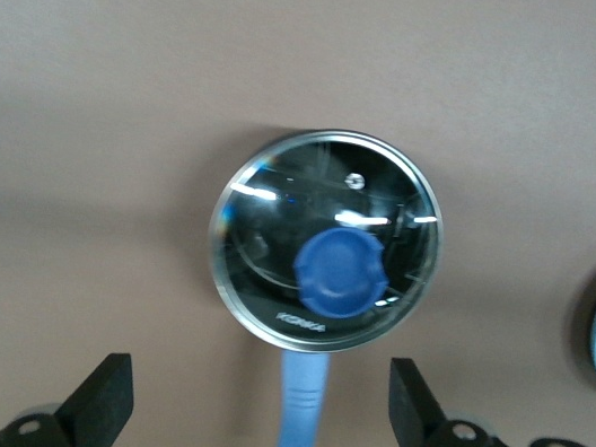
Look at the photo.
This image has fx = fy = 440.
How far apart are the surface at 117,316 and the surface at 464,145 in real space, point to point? 36.1 cm
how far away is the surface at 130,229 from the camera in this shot 38.8 cm
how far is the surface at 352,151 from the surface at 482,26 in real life 17.5 cm
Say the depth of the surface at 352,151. 32.7 cm
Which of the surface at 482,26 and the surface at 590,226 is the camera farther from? the surface at 590,226
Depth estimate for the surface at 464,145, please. 40.4 cm
